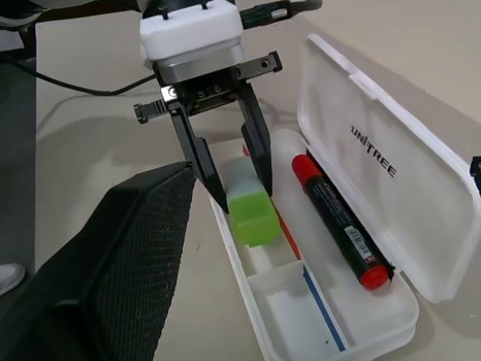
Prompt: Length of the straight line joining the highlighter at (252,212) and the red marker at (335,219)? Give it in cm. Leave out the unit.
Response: 5.4

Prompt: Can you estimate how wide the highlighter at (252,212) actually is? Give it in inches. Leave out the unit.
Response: 1.1

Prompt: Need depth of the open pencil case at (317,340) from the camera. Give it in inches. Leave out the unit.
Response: 8.5

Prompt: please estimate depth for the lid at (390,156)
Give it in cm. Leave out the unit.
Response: 24.5

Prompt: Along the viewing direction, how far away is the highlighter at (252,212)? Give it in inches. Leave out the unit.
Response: 10.2

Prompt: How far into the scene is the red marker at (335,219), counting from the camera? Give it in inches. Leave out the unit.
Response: 10.3

